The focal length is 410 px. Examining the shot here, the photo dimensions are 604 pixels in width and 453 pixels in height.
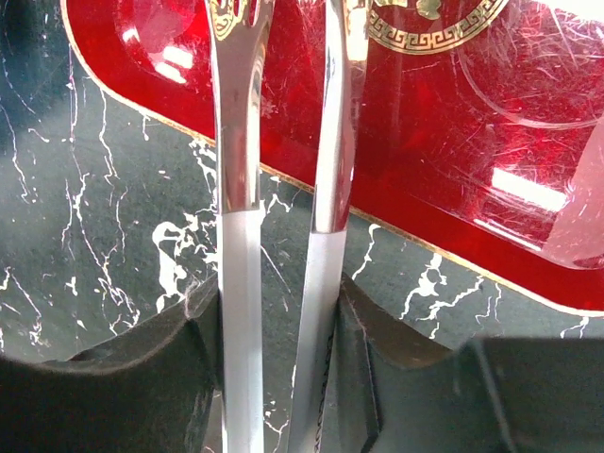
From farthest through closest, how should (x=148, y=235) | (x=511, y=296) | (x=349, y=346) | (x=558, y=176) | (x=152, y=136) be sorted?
1. (x=148, y=235)
2. (x=152, y=136)
3. (x=511, y=296)
4. (x=558, y=176)
5. (x=349, y=346)

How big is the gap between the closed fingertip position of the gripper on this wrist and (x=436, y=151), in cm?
7.5

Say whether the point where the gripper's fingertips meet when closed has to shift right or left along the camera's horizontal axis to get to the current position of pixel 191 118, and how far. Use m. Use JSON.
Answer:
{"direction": "left", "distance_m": 0.036}

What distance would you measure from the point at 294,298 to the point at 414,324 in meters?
0.06

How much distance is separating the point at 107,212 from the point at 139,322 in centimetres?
7.9

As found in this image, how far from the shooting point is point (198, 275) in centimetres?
22.6

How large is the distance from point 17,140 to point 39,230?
59 mm

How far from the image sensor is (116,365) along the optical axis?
6.0 cm

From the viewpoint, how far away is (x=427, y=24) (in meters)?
0.14

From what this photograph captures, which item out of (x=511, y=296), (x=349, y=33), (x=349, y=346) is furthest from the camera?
(x=511, y=296)

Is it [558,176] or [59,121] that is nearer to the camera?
[558,176]

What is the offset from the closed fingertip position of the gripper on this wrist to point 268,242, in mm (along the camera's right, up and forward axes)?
(-8, 11, 51)

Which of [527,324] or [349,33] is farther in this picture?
[527,324]

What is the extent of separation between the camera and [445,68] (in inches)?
5.49

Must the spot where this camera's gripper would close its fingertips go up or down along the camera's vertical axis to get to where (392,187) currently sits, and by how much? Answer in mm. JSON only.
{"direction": "up", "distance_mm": 35}

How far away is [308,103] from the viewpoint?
0.16 meters

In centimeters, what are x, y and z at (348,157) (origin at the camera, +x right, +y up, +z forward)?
(1.3, 1.9, 11.3)

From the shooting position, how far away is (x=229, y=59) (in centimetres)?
10.1

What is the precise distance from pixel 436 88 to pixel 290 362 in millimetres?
166

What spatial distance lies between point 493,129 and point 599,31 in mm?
39

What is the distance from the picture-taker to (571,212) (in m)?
0.15

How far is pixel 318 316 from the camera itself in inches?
4.44

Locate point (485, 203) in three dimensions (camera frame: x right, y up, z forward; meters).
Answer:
(0.070, 0.009, 0.156)

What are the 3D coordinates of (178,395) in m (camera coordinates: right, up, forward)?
(-0.023, -0.032, 0.076)

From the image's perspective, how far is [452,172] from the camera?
6.08 inches

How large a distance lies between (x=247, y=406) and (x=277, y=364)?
0.13 meters

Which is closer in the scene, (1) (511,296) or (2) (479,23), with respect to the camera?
(2) (479,23)
